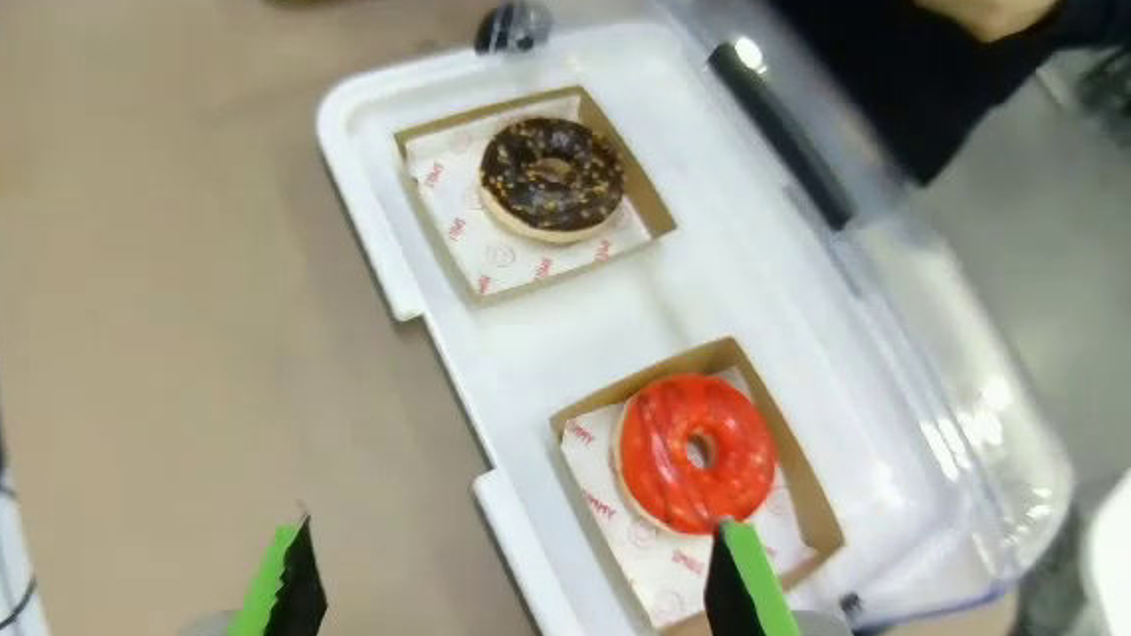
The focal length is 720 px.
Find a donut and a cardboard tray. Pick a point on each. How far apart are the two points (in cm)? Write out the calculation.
Donut: at (692, 438), depth ~ 39.5 cm
Cardboard tray: at (719, 355), depth ~ 41.6 cm
Offset across the image ~ 5.2 cm
Depth offset = 41.6 - 39.5 = 2.1 cm
Straight-line distance = sqrt(offset across the image**2 + depth offset**2) = sqrt(5.2**2 + 2.1**2) = 5.6 cm
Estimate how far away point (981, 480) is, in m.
0.249
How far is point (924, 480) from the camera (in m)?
0.432
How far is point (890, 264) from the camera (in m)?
0.265
